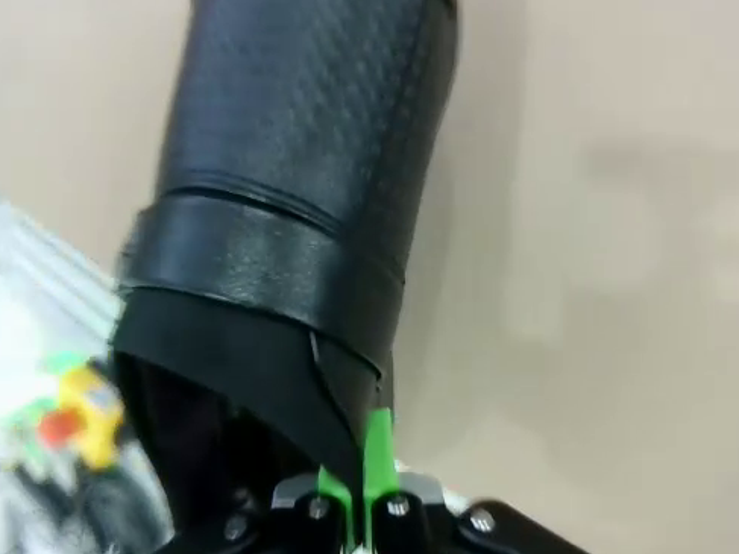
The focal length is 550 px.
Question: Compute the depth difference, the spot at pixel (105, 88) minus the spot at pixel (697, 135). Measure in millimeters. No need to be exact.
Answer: Around 109 millimetres.

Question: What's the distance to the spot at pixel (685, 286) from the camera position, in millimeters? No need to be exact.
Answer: Around 204 millimetres.

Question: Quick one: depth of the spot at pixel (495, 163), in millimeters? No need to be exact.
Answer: Around 225 millimetres.

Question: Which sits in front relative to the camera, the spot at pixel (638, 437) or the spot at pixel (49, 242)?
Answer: The spot at pixel (638, 437).

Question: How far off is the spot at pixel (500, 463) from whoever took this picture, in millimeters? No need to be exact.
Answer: Around 249 millimetres.

